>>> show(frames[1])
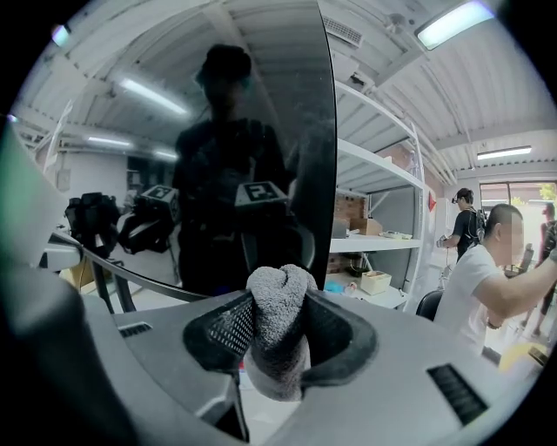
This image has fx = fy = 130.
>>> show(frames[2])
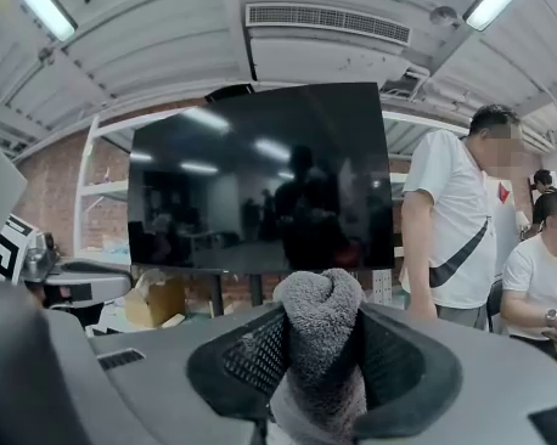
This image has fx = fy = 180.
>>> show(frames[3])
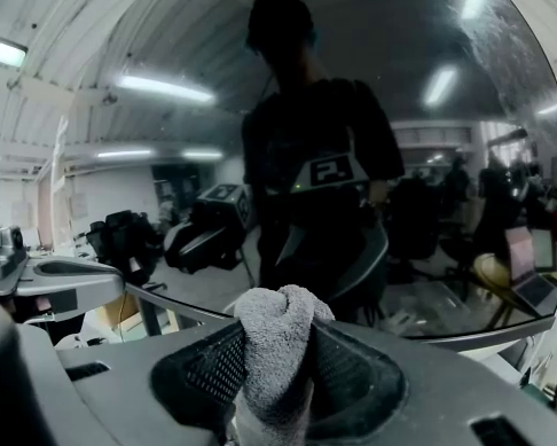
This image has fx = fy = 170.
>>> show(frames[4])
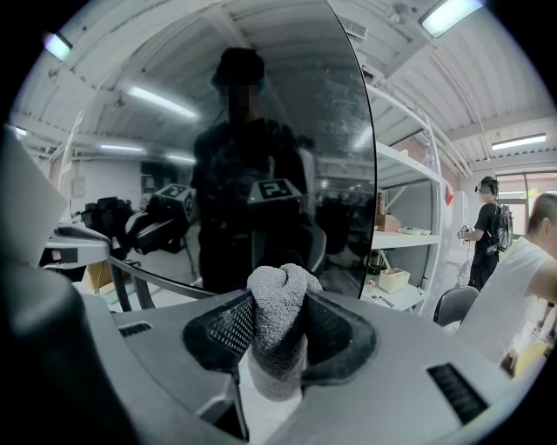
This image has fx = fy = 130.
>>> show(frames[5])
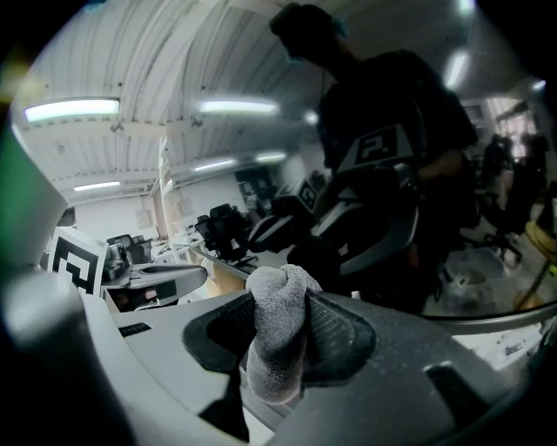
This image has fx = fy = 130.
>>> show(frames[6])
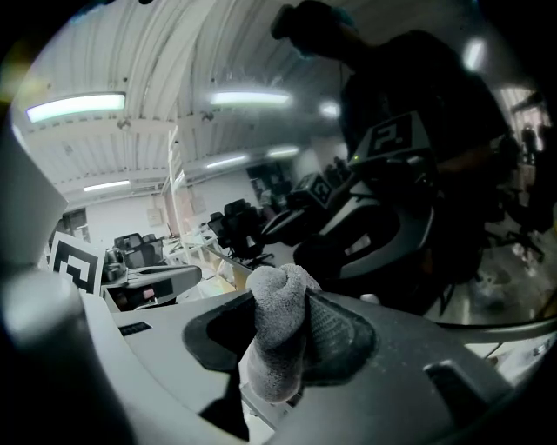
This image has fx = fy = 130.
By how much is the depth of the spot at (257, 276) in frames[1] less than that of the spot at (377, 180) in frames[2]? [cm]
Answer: 43.3cm
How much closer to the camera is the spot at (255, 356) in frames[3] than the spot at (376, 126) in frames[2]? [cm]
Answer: 44.5cm
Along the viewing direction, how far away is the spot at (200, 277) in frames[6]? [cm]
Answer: 17.2cm
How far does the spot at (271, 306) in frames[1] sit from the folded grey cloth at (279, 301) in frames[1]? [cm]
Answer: 0.6cm
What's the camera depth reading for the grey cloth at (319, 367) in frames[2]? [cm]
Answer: 9.0cm
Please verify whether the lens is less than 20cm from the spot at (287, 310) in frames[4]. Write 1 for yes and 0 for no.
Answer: 1
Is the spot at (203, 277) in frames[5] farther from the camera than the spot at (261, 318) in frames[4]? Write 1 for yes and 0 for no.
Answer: 1
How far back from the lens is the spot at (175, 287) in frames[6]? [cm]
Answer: 13.1cm
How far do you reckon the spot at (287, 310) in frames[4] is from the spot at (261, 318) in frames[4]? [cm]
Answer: 2.1cm
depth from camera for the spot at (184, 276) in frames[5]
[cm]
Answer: 14.0cm
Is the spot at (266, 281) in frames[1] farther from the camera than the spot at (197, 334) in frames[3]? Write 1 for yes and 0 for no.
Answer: 1
